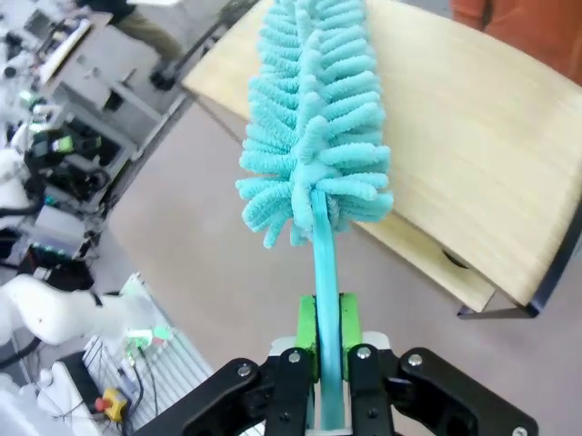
### Looking at this photo, is the top board @ (474, 153) farther from the camera than the point at (55, 261)? (yes/no)
no

### how much behind the point at (515, 255) is the point at (216, 302)
I need it in cm. No need to be exact.
47 centimetres

### Tell me how far into the scene the point at (23, 242) sits, measured from the camera. I need it in cm. No need to be exact.
193 centimetres

### Find the depth of the point at (216, 331). I need it in cm. No need to be exact.
61 centimetres

